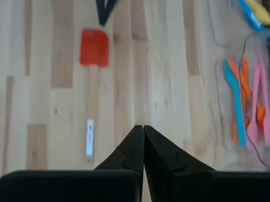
Prompt: Farther one, the surface at (150, 150) or the spatula @ (95, 47)?
Response: the spatula @ (95, 47)

Prompt: Farther one, the surface at (57, 163) or the surface at (168, 92)?
Response: the surface at (168, 92)

Prompt: Farther one, the surface at (183, 12) or the surface at (25, 84)?
Response: the surface at (183, 12)

Prompt: If you measured straight from the surface at (25, 84) to the spatula @ (95, 47) with a ruler, what would you get? Roughly is fine.
Response: 166 mm

Prompt: Say the depth of the surface at (175, 89). Roughly is fine.
Response: 438 mm

Prompt: Roughly how far is the surface at (168, 92) from the surface at (183, 12) in the actual scene? Roughly is fine.
Response: 207 mm

Prompt: Quick one: depth of the surface at (56, 14)? Roughly is fine.
Response: 406 mm

